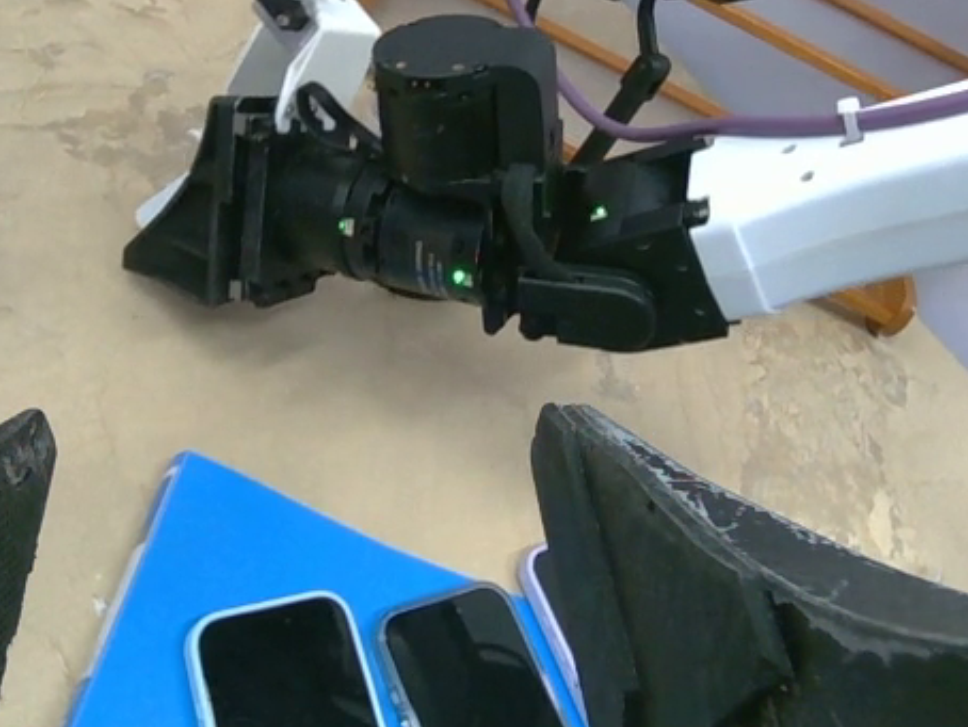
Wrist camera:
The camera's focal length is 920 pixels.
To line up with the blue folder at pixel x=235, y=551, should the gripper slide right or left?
Left
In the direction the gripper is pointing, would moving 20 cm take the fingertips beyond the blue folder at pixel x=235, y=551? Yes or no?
Yes
